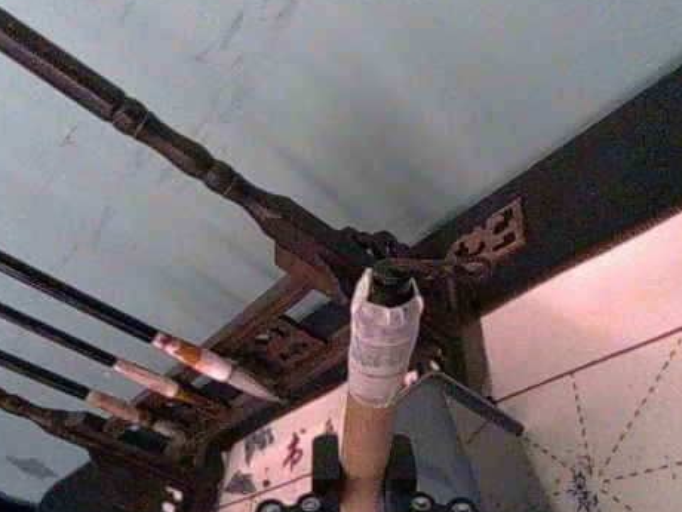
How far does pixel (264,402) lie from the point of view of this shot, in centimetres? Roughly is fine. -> 34 centimetres
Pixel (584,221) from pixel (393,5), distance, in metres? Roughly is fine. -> 0.15 metres
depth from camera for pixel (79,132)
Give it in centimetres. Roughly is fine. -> 37 centimetres
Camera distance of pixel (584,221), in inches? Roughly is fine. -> 12 inches
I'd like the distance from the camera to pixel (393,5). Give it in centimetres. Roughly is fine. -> 29 centimetres
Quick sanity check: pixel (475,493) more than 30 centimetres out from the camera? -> No
